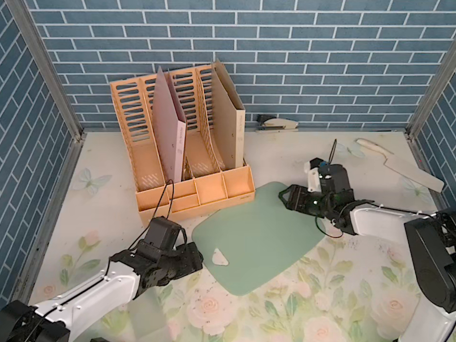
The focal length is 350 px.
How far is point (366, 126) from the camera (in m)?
1.27
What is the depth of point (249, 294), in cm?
87.6
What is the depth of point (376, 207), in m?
0.69
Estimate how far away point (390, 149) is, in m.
1.19
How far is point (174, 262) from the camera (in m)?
0.77
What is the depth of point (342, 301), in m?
0.87
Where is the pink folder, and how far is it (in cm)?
(168, 116), 89.3 cm
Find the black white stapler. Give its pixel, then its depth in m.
(282, 125), 1.248 m
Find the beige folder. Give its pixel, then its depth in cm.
(229, 133), 94.6 cm
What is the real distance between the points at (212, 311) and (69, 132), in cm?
80.2
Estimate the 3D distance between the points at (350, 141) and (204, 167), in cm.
50.6
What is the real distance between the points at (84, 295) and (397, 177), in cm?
96.7
